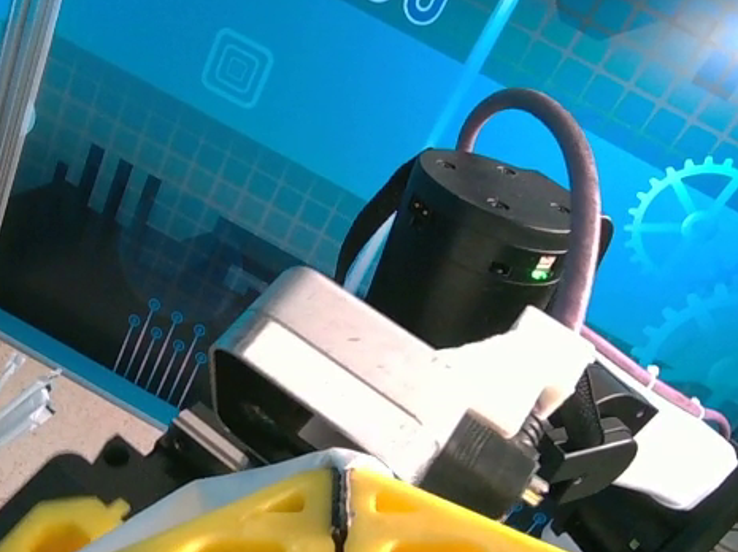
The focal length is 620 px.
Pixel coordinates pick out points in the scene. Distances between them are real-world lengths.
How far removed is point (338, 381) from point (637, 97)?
668 millimetres

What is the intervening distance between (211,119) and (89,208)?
0.727 ft

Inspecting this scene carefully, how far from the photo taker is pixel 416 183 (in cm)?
18.7

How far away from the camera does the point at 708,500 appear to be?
41.0 cm

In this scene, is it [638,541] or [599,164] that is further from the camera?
[599,164]

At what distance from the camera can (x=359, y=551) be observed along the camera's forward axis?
66 mm

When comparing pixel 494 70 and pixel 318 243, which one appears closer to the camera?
pixel 494 70

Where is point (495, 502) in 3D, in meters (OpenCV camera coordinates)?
(0.022, 0.039, 0.108)

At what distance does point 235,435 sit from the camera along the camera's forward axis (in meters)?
0.149

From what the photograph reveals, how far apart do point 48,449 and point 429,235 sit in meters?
0.705

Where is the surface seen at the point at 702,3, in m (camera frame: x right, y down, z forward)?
(0.333, -0.273, 0.634)

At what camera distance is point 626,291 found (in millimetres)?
747

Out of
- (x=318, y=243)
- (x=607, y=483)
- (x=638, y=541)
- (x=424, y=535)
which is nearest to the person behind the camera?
(x=424, y=535)

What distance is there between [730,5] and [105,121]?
0.715m

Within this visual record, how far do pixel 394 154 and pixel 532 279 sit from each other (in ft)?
1.866

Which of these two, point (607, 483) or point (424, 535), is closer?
point (424, 535)

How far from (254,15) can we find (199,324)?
1.347 ft

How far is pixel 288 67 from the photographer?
0.714m

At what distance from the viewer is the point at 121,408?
2.726 ft

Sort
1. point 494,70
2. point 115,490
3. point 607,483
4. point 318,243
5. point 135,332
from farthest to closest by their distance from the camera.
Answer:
point 135,332 → point 318,243 → point 494,70 → point 607,483 → point 115,490

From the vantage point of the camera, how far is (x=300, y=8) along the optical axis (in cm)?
68.9

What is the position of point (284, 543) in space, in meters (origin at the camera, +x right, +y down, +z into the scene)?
(-0.009, 0.030, 0.068)

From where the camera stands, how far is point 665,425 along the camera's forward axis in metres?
0.338
